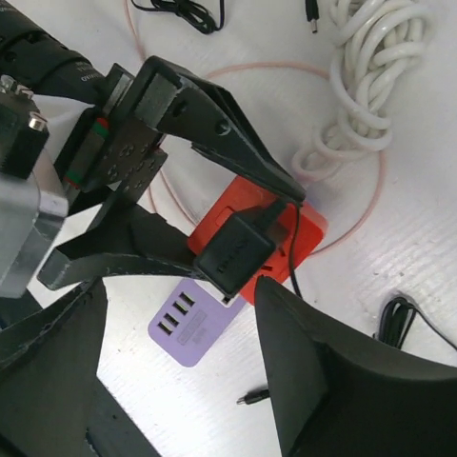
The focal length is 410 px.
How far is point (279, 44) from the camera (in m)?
0.298
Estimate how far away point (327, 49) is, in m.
0.287
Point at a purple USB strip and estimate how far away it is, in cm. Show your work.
Position in the image: (191, 321)
Edges: (168, 297), (218, 336)
Span in pixels = sqrt((218 - 168)^2 + (336 - 297)^2) = 63 px
Real span ≈ 4.9 cm
Distance = focal length * real span / span in pixels = 410 * 4.9 / 63 = 31.9 cm
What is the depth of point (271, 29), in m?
0.299
